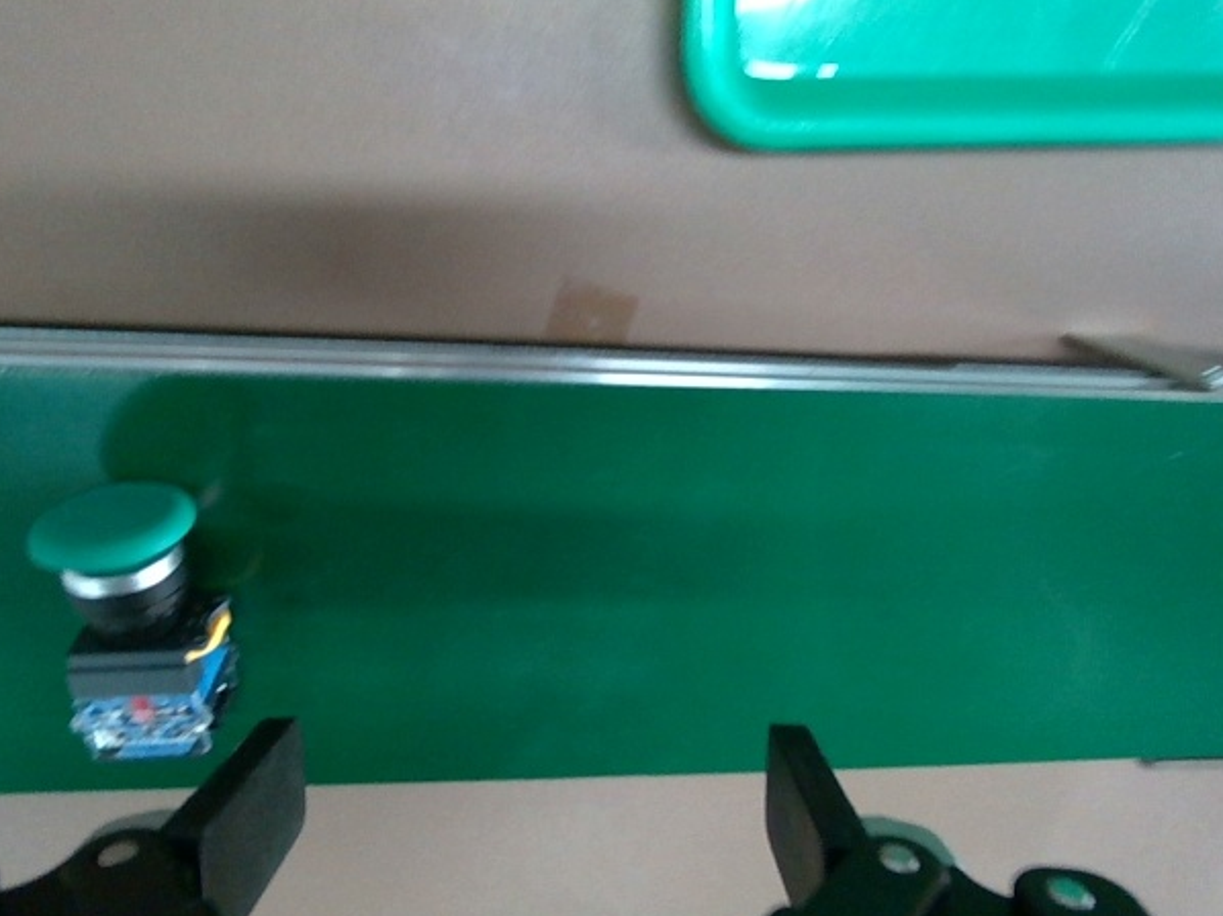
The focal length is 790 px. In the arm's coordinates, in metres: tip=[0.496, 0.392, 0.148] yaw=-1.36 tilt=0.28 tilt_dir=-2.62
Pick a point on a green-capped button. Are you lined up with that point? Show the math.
Green-capped button: at (129, 618)
Going straight down, the gripper lands at: (530, 544)
Error right in the picture ≈ -0.112 m
Error up in the picture ≈ -0.005 m
Picture right, in the arm's axes = (cos(yaw), sin(yaw)) = (cos(-1.36), sin(-1.36)) = (0.209, -0.978)
Picture up, in the arm's axes = (-sin(yaw), cos(yaw)) = (0.978, 0.209)
Move = error right * picture right + error up * picture up = -0.112 * (0.209, -0.978) + (-0.005) * (0.978, 0.209) = (-0.028, 0.108) m
Target = tip + move = (0.496, 0.392) + (-0.028, 0.108) = (0.468, 0.500) m
Length of the move = sqrt((-0.028)^2 + 0.108^2) = 0.112 m
Lined up (within 0.02 m)? 0.112 >= 0.02, so no
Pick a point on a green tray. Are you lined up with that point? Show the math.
Green tray: at (958, 86)
Going straight down, the gripper lands at: (530, 544)
Error right in the picture ≈ 0.149 m
Error up in the picture ≈ 0.133 m
Picture right, in the arm's axes = (cos(yaw), sin(yaw)) = (cos(-1.36), sin(-1.36)) = (0.209, -0.978)
Picture up, in the arm's axes = (-sin(yaw), cos(yaw)) = (0.978, 0.209)
Move = error right * picture right + error up * picture up = 0.149 * (0.209, -0.978) + 0.133 * (0.978, 0.209) = (0.161, -0.118) m
Target = tip + move = (0.496, 0.392) + (0.161, -0.118) = (0.657, 0.274) m
Length of the move = sqrt(0.161^2 + (-0.118)^2) = 0.200 m
Lined up (within 0.02 m)? 0.200 >= 0.02, so no
